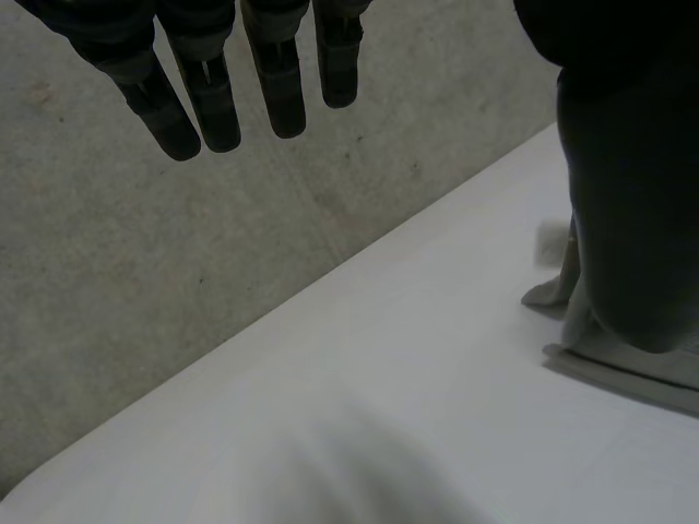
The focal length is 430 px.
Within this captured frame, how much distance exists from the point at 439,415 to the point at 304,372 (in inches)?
7.17

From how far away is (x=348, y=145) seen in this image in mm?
721

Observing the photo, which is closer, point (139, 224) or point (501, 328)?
point (501, 328)

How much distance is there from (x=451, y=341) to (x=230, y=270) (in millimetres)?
402

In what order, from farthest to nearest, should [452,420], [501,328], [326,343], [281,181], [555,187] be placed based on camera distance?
[281,181], [555,187], [326,343], [501,328], [452,420]

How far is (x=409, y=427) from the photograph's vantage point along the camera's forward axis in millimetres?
290

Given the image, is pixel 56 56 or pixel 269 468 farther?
pixel 56 56

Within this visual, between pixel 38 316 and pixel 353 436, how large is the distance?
0.48 metres

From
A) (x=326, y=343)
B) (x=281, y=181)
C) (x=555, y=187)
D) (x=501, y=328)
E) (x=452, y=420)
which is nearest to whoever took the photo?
(x=452, y=420)

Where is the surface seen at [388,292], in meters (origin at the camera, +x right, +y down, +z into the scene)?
(0.045, 0.032, 0.518)

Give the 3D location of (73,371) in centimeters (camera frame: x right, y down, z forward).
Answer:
(-37.4, 14.4, 57.5)

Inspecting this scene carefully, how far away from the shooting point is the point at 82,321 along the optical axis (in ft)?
1.88

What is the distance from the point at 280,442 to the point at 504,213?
40.4 cm

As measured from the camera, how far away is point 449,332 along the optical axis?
371 mm

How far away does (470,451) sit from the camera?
247mm

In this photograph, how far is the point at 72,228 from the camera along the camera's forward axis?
1.842 ft

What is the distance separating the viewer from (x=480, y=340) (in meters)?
0.34

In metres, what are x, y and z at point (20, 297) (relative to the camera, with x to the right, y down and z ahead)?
(-0.422, 0.041, 0.543)

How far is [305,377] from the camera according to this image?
0.42 metres

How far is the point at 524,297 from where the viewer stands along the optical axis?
0.35m

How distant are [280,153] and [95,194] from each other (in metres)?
0.27

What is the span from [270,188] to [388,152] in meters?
0.22

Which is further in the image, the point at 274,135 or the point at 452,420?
the point at 274,135
